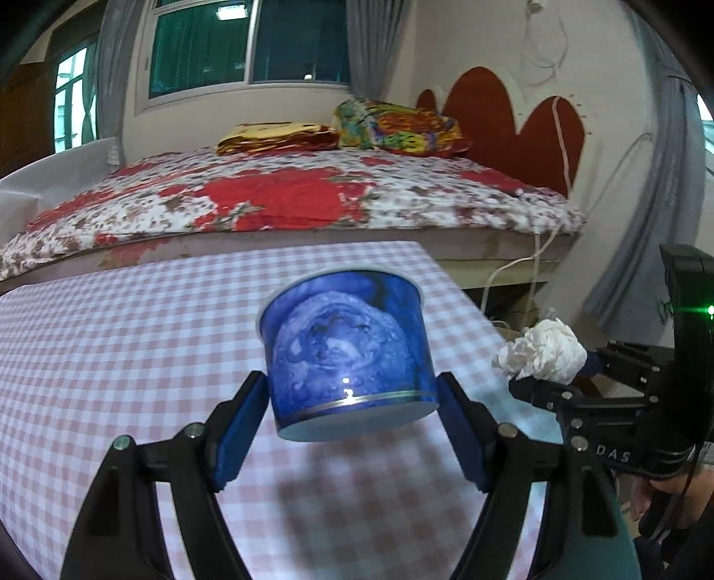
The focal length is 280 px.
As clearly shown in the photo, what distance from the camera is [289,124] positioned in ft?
3.113

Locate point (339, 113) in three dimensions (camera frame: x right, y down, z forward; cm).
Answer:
(-5.9, -113.8, 134.1)

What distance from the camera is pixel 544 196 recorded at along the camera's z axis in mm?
684

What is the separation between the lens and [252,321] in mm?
308

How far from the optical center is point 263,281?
1.215 feet

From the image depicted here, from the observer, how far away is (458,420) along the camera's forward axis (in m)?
0.082

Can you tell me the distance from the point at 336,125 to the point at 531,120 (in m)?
1.059

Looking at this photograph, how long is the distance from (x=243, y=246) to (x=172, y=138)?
1770mm

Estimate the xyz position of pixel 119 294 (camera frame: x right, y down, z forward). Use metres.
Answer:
(-0.365, -0.016, 0.319)

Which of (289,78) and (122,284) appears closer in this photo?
(122,284)

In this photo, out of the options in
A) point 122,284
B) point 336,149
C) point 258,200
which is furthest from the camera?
point 336,149

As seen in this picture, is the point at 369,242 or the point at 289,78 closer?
the point at 369,242

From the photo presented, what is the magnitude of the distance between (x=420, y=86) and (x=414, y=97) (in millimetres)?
118

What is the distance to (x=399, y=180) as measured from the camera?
22.03 inches

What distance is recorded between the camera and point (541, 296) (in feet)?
2.947

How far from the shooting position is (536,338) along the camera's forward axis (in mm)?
142

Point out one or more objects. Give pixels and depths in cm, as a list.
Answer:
- pink checked tablecloth (133, 339): 25.9 cm
- blue paper cup (348, 353): 8.5 cm

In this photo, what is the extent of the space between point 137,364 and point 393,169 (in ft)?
2.489
